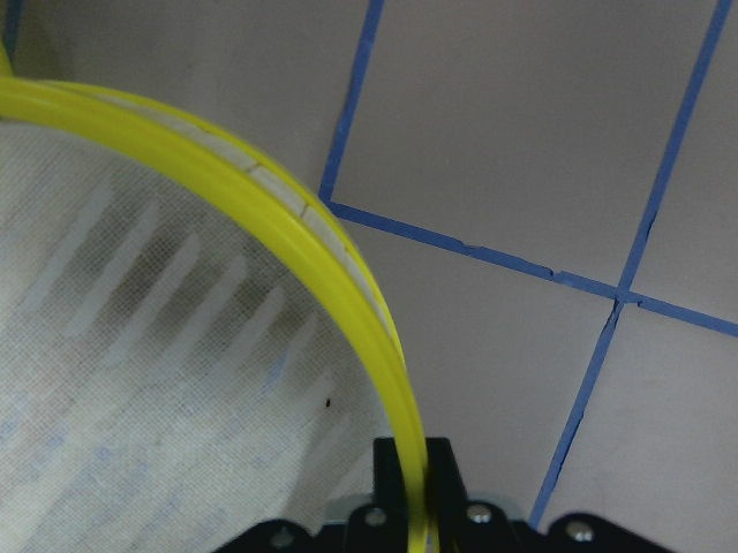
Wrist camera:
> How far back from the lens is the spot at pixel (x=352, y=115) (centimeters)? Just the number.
38.1
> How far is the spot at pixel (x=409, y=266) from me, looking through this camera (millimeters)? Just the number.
400
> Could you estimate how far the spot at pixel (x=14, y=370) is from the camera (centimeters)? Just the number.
16.0
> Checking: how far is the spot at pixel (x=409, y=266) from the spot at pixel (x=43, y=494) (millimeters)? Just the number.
276
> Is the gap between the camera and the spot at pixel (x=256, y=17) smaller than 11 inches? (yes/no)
no
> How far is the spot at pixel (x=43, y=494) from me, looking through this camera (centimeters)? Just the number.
17.0
